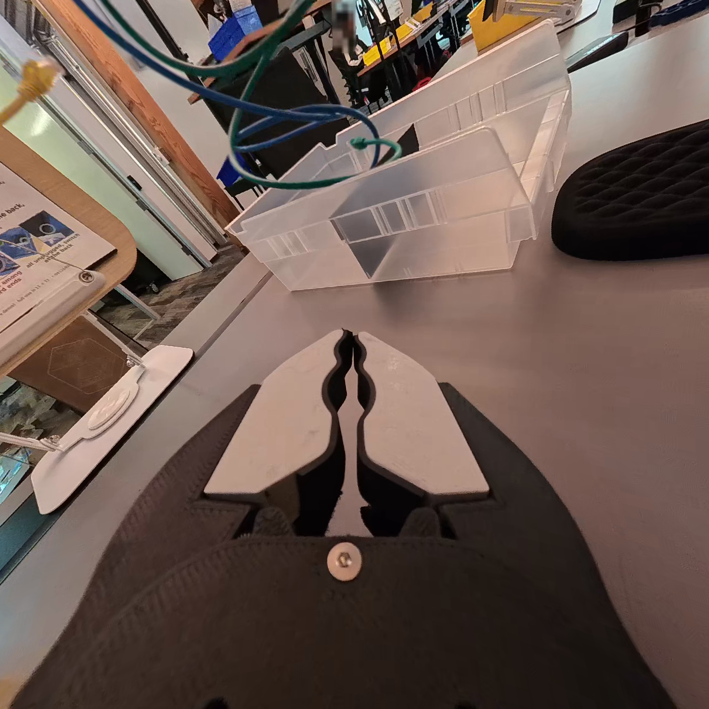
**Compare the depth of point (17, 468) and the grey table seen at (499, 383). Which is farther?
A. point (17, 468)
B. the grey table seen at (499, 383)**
A.

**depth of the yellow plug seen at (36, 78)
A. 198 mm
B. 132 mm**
A.

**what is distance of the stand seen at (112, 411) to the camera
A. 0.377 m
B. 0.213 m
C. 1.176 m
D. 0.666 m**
A.

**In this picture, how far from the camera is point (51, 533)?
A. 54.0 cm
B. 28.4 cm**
B.

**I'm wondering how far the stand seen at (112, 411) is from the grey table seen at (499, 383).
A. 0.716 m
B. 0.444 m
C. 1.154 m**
B.

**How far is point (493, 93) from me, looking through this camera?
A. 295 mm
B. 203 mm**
A.

